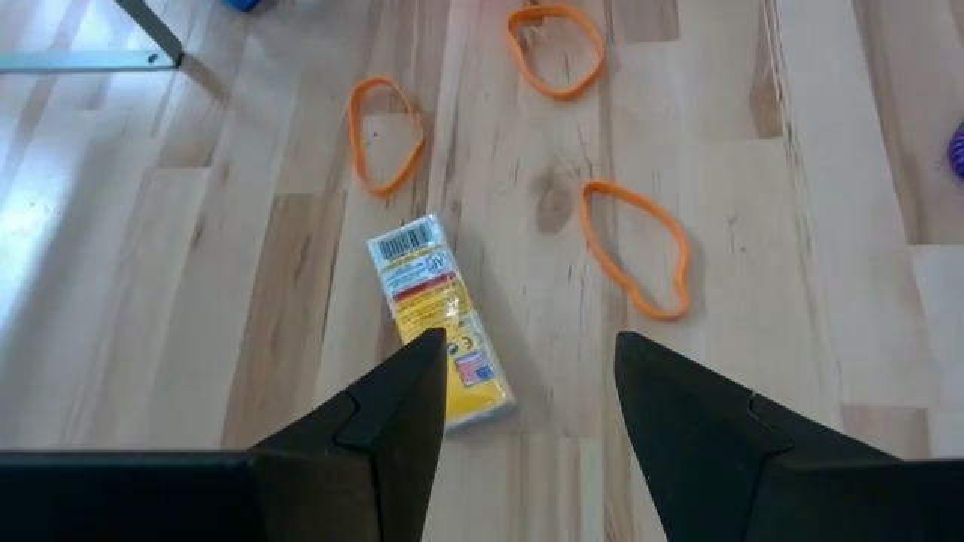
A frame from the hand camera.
(1) Is the direct distance between the barcode label seen at <410, 240> and the gripper's fingertips over 7.8 cm? Return a boolean.
Solution: true
(2) Does the yellow packet seen at <419, 276> fall outside a 30 cm radius around the gripper's fingertips? Return a boolean.
Solution: false
